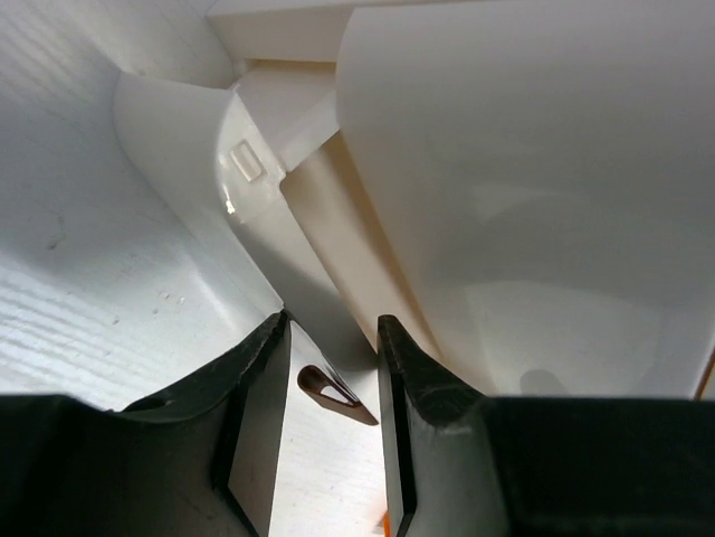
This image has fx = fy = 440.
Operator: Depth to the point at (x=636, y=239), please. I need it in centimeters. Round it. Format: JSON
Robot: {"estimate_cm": 8}
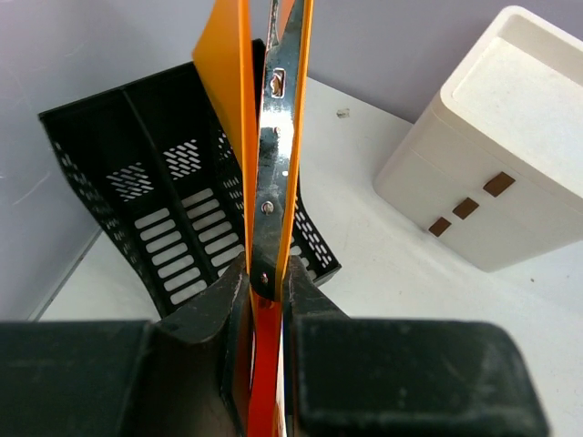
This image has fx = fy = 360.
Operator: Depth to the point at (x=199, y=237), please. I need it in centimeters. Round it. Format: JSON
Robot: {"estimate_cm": 60}
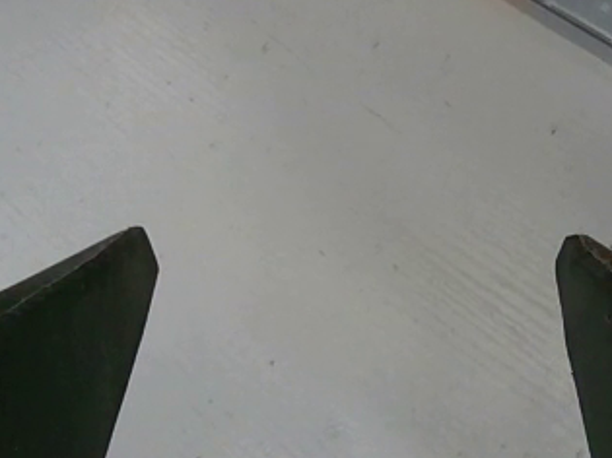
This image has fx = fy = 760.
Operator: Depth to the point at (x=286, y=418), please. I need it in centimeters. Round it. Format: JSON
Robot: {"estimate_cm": 29}
